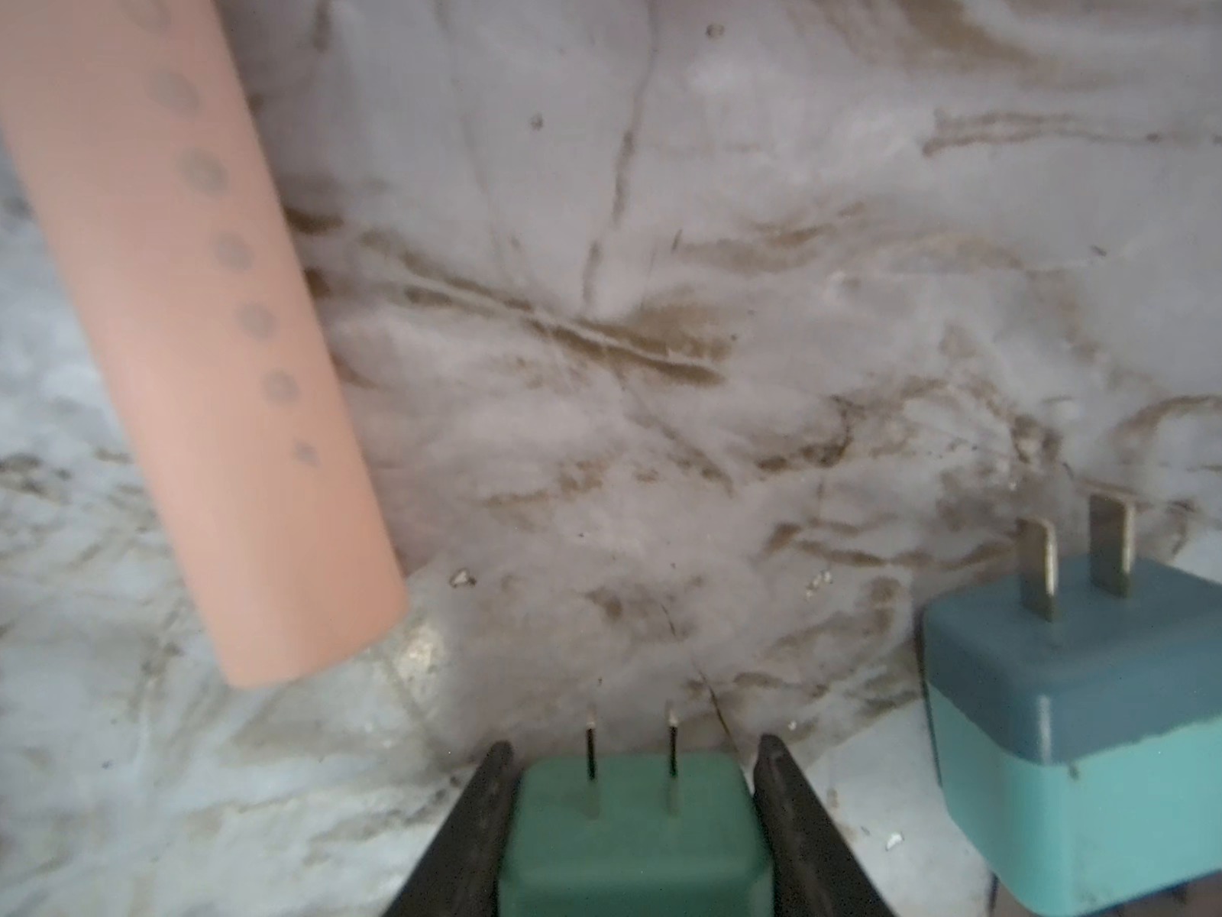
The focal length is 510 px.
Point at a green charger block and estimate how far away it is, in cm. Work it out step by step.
Location: (637, 842)
Opposite edges: (509, 834), (764, 834)
Size in the image = 764 - 509 = 255 px
Real size ~ 3.8 cm
Distance = focal length * real size / size in the image = 510 * 3.8 / 255 = 7.6 cm
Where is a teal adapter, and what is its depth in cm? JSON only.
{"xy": [1095, 663], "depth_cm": 7.4}
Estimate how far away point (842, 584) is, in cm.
9.4
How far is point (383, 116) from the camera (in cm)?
7.2
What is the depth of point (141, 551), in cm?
8.1
